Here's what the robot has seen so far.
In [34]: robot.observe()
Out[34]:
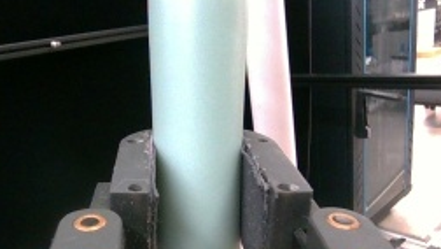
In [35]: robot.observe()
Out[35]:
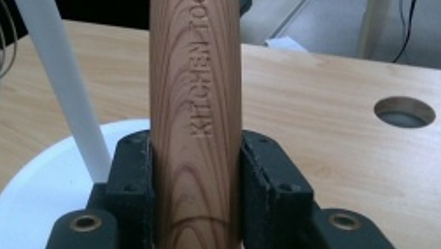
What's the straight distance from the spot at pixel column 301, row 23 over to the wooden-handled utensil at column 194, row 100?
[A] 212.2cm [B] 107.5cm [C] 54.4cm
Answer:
[A] 212.2cm
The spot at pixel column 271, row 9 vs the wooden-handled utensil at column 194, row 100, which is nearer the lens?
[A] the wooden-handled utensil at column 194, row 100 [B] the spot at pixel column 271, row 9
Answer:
[A] the wooden-handled utensil at column 194, row 100
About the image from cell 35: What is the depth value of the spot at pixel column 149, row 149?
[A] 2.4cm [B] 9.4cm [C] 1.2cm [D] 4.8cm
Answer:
[B] 9.4cm
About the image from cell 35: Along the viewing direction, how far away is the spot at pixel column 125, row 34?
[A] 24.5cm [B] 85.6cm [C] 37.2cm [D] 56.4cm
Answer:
[D] 56.4cm
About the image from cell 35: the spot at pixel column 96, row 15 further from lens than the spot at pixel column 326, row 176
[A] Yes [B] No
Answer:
[A] Yes
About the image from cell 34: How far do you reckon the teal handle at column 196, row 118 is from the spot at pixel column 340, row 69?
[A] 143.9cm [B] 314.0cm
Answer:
[A] 143.9cm
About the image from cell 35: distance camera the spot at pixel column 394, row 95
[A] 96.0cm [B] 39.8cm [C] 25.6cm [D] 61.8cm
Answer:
[B] 39.8cm
